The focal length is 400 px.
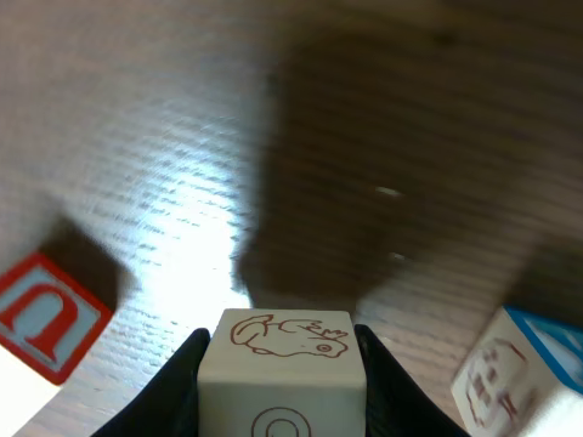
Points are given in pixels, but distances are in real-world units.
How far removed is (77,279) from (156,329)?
2.7 cm

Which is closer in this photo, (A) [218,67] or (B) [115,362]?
(A) [218,67]

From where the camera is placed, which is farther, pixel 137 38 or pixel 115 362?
pixel 115 362

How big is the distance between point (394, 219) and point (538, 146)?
36 millimetres

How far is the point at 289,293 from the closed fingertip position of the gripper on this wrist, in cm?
2.0

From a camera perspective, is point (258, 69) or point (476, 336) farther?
point (476, 336)

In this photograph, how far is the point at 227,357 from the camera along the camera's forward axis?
3.04 inches

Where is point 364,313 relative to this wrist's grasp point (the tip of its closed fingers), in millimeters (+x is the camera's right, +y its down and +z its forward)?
(25, -8, 16)

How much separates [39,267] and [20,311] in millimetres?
15

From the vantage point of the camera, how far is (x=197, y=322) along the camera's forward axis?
0.12 metres

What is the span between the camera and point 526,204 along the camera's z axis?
0.318 ft

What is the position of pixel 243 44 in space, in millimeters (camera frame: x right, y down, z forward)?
(-11, -39, 87)

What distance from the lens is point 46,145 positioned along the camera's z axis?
98 mm

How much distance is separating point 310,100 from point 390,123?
1.9 cm

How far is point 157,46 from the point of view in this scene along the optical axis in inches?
3.47

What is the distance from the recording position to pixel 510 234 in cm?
10.0

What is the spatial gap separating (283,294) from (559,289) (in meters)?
0.07

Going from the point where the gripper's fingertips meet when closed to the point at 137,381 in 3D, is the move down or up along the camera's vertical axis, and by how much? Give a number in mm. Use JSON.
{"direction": "down", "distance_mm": 18}

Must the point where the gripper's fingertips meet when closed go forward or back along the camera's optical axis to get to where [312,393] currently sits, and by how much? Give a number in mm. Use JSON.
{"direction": "back", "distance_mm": 23}

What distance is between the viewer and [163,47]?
0.09 metres

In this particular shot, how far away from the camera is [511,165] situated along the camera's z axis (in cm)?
9.4

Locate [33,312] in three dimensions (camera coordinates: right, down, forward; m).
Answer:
(-0.066, 0.024, 0.098)

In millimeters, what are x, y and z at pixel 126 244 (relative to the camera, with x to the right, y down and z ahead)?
(-46, 7, 107)

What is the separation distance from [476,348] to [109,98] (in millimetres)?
117

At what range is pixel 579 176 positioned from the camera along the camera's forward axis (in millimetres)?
94
